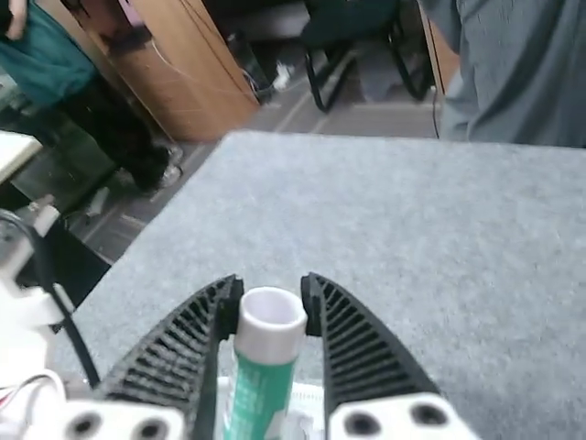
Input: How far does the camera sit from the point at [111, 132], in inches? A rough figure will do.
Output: It's about 75 inches away.
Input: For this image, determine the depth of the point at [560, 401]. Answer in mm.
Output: It's about 288 millimetres away.
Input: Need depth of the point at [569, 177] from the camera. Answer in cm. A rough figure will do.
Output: That's 39 centimetres.
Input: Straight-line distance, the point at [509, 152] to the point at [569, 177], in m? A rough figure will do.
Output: Looks like 0.06 metres.
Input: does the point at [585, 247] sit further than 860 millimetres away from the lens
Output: no
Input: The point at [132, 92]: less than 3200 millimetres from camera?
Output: yes
